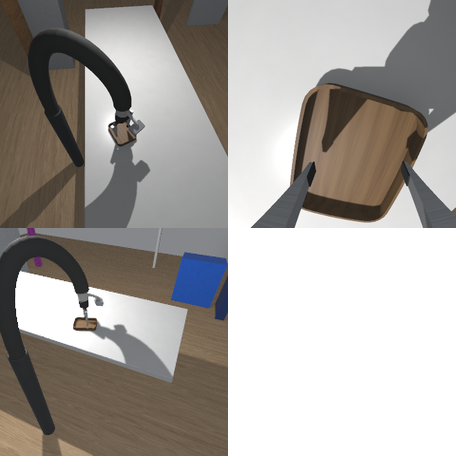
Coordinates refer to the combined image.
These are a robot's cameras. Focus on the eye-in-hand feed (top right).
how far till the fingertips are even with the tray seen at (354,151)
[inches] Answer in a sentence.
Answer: In the gripper's forward direction, the gap from the tips to the tray seen at (354,151) measures 0.8 in.
